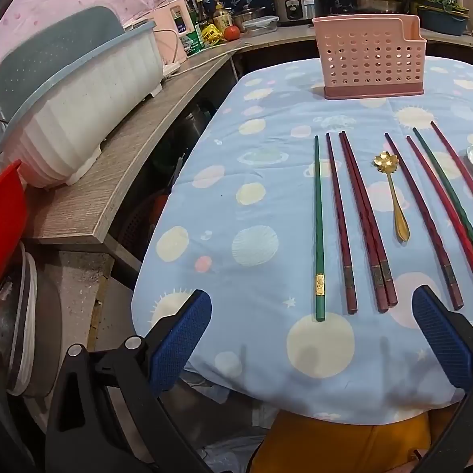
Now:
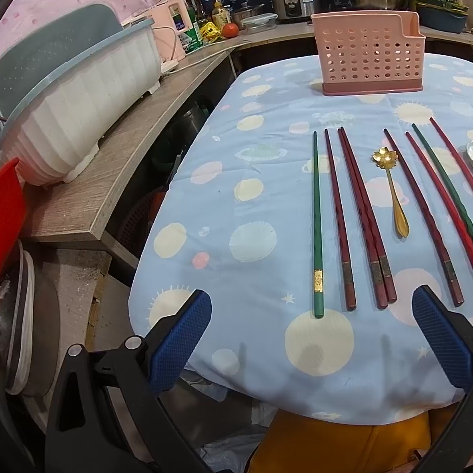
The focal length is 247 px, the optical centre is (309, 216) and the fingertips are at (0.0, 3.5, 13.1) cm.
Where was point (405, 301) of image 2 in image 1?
[405, 304]
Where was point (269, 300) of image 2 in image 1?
[270, 304]
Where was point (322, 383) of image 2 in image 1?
[322, 384]
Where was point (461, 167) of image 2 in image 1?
[461, 171]
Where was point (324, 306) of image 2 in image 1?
[325, 309]
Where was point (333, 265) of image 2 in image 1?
[335, 269]
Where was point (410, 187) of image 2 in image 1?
[411, 191]
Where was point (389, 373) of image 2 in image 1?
[388, 375]
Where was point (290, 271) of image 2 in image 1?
[292, 275]
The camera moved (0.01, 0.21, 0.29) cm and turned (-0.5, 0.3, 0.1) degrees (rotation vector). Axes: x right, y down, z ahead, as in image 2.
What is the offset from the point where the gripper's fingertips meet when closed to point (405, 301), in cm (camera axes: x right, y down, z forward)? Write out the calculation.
In image 1: (405, 304)
Lens distortion: too large to triangulate
Estimated depth ≈ 17.6 cm
Right of the camera ≈ 7.5 cm
Down from the camera ≈ 6.7 cm
From the fingertips = (right, down, depth) - fingertips = (7.5, 6.7, 17.6) - (0.0, 3.5, 13.1) = (7.5, 3.2, 4.5) cm
If I closed now, would that point be between the fingertips? no
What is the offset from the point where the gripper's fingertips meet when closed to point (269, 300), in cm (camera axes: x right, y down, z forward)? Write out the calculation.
In image 1: (270, 304)
Lens distortion: small
With the camera's turn undone = (270, 304) rotated by (0.5, -0.3, -0.1) degrees = (269, 302)
Disparity in y = 302 - 300 = 2 px, too small to triangulate
Estimated depth ≈ 19.4 cm
Right of the camera ≈ -3.3 cm
Down from the camera ≈ 7.0 cm
From the fingertips = (right, down, depth) - fingertips = (-3.3, 7.0, 19.4) - (0.0, 3.5, 13.1) = (-3.3, 3.5, 6.3) cm
If I closed now, would that point be between the fingertips? no
